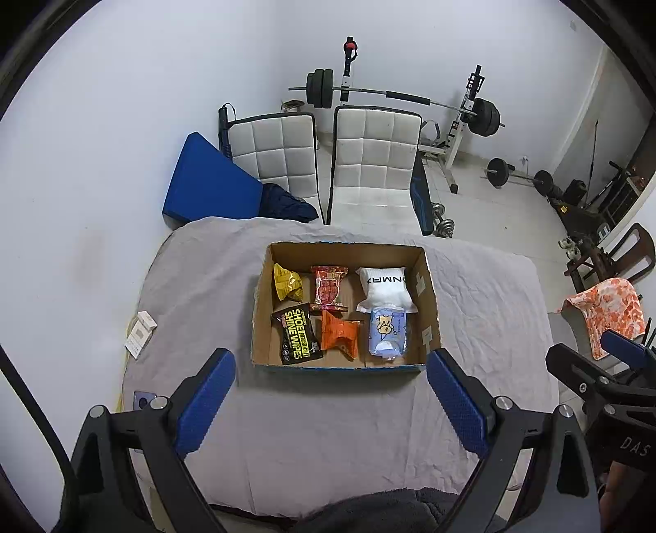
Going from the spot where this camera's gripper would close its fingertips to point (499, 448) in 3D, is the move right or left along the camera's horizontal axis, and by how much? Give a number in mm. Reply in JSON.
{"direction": "right", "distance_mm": 48}

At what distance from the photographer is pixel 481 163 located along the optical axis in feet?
6.819

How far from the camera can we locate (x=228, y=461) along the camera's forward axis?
36.7 cm

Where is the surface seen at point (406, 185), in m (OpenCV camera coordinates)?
(0.385, -0.463, 1.155)

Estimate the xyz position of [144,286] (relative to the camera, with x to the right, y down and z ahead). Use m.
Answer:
(-0.478, 0.023, 0.525)

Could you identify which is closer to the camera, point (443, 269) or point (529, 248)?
point (443, 269)

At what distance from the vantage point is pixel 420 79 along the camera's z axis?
1447 mm

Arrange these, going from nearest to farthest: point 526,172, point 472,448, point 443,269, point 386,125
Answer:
point 472,448, point 443,269, point 386,125, point 526,172

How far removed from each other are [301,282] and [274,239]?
0.476ft

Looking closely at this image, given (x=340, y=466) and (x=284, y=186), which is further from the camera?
(x=284, y=186)

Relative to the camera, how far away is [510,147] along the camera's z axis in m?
1.819

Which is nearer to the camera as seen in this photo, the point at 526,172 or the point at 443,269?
the point at 443,269

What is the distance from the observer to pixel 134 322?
471 millimetres

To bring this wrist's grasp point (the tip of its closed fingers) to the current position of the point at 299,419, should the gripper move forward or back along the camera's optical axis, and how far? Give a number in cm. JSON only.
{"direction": "forward", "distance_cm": 29.4}

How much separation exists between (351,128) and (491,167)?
183.1cm

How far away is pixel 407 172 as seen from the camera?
1.102m

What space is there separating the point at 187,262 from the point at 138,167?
291mm

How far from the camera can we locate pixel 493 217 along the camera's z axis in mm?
1732

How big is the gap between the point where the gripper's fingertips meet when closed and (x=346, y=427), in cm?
38.3

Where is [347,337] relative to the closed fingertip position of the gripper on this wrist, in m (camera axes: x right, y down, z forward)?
(0.036, 0.079, 0.340)

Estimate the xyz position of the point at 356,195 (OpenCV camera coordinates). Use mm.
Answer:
(128, -391, 1150)

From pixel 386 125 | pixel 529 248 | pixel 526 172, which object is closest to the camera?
pixel 386 125

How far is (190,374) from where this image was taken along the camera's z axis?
0.447m

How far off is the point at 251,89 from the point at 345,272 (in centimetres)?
114.5

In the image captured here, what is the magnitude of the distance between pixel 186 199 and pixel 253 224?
0.767 feet

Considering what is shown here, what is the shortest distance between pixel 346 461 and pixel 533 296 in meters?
0.670

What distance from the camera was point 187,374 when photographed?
1.465ft
